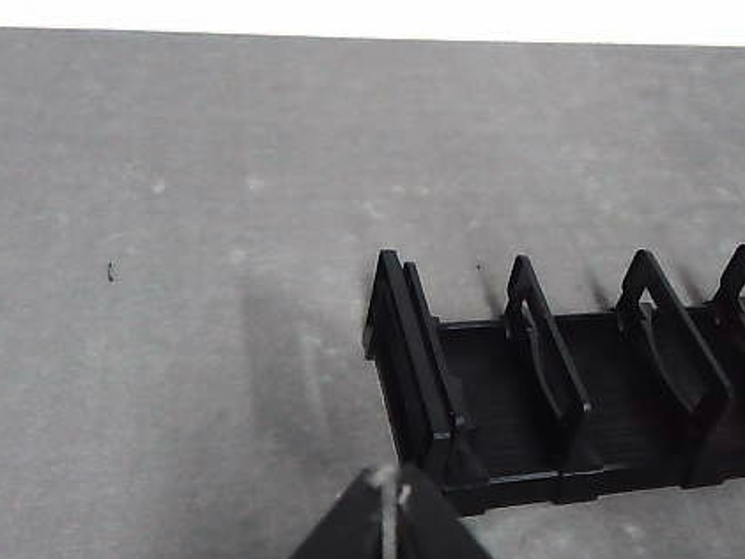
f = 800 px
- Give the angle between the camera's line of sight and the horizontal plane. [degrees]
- Approximately 45°.
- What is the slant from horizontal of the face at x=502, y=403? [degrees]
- Approximately 1°.
